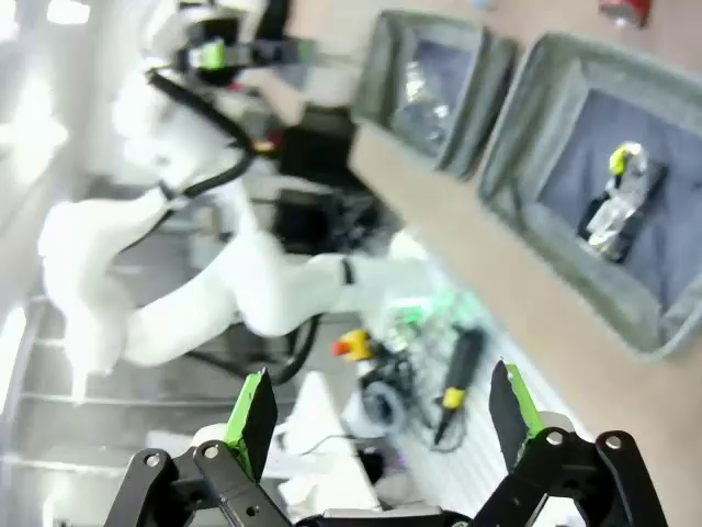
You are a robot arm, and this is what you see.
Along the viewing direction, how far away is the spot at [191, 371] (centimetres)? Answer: about 290.3 centimetres
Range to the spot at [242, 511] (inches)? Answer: about 3.1 inches
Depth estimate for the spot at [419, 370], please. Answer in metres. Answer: about 0.822 metres
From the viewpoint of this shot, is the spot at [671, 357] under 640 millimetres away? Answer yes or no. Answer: yes
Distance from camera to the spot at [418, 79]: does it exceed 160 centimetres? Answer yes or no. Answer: no
